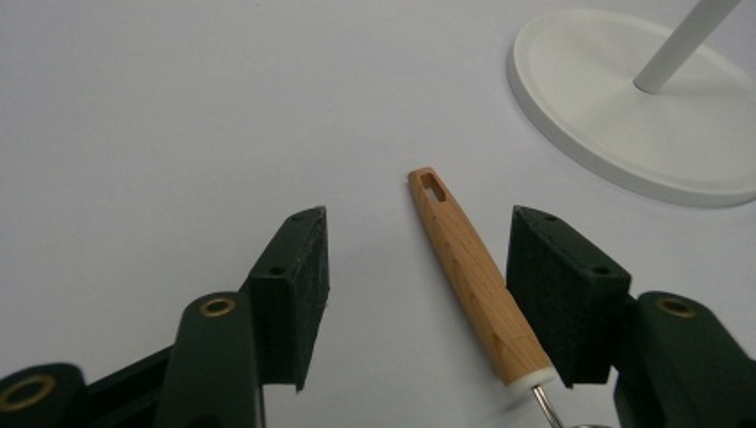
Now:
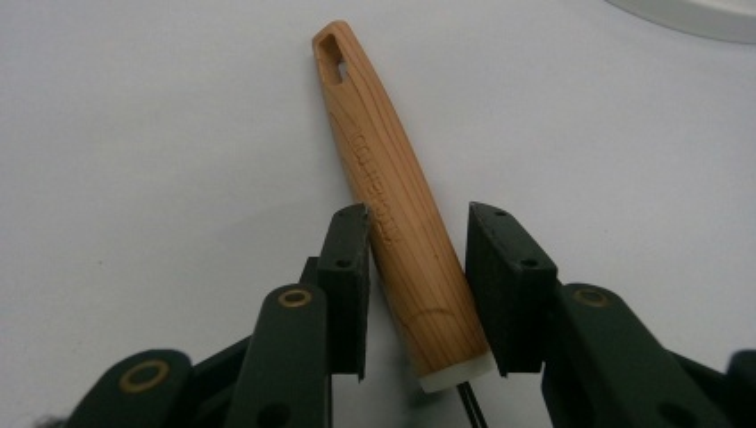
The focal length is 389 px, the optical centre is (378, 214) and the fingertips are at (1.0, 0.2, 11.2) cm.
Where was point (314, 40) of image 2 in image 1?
[413, 174]
